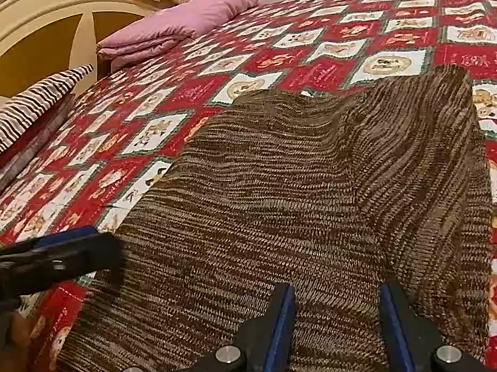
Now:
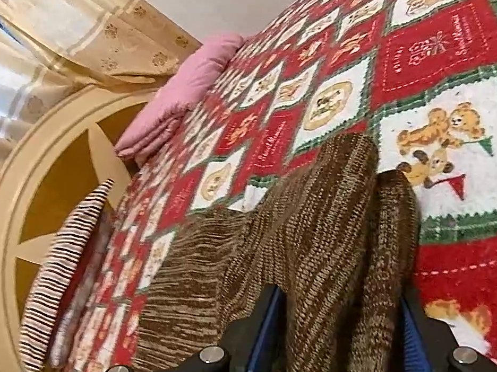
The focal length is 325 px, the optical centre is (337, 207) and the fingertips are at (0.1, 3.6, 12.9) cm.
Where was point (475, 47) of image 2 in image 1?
out of view
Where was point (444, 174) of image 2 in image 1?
[489, 116]
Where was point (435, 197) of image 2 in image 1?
[484, 124]
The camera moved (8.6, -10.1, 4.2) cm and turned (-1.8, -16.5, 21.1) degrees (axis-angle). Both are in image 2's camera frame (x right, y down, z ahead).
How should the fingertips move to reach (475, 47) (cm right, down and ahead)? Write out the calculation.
In image 1: out of view, so can't triangulate
Depth by eye ~ 15.7 cm
Right of the camera ~ 7.9 cm
Down from the camera ~ -9.2 cm
Offset = (right, down, depth) - fingertips = (7.9, -9.2, 15.7) - (0.1, 3.6, 12.9) = (7.8, -12.8, 2.8) cm
Between the fingers? no
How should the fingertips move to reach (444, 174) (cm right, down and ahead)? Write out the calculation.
In image 1: (489, 116)
Lens distortion: too large to triangulate
Depth by eye ~ 12.7 cm
Right of the camera ~ 4.4 cm
Down from the camera ~ -1.4 cm
Offset = (right, down, depth) - fingertips = (4.4, -1.4, 12.7) - (0.1, 3.6, 12.9) = (4.3, -5.0, -0.2) cm
Between the fingers? no
